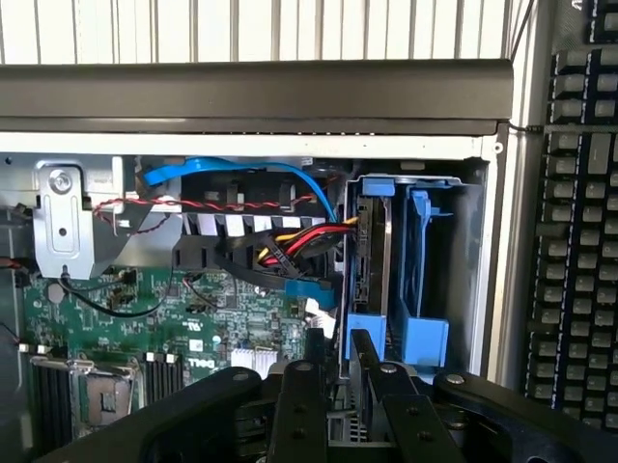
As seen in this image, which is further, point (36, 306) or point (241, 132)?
point (36, 306)

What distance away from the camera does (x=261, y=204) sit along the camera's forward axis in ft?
0.82

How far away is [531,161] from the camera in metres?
0.33

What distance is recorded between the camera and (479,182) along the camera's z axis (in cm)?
19.2

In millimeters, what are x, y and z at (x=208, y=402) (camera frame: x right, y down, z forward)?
(-23, 39, 88)

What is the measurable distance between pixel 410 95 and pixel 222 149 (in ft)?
0.31

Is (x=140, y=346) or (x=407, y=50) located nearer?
(x=407, y=50)

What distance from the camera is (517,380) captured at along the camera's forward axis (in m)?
0.35

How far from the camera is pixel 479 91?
6.86 inches

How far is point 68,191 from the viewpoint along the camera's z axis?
28.3 centimetres

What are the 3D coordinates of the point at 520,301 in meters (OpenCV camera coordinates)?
(0.195, 0.060, 0.346)

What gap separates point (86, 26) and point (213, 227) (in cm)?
27.0

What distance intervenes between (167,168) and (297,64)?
0.297ft

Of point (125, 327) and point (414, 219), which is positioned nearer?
point (414, 219)

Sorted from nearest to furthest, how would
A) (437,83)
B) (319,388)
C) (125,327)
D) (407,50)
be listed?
(319,388) → (437,83) → (407,50) → (125,327)

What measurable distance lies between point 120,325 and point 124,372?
0.154 ft

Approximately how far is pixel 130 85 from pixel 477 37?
29.9cm

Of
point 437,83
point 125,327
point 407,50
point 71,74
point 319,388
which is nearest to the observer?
point 319,388

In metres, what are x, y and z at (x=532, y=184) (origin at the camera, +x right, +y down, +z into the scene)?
(0.197, -0.045, 0.332)

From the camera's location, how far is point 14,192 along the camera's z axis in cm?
28.9

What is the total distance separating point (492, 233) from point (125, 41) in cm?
38.0

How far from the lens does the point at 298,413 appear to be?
8.2 cm

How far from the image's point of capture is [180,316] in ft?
1.23
